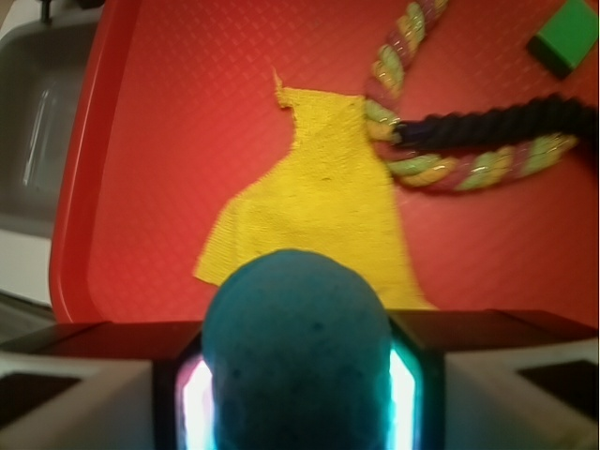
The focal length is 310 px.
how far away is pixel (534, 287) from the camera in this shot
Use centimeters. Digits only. 15.7
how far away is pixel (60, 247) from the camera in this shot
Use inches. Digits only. 7.9
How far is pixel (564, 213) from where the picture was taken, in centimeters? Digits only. 15.5
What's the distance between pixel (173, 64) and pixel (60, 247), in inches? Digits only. 5.8
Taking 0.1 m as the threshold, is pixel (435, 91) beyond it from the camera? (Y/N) Y
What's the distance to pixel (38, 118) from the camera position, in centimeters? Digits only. 23.2
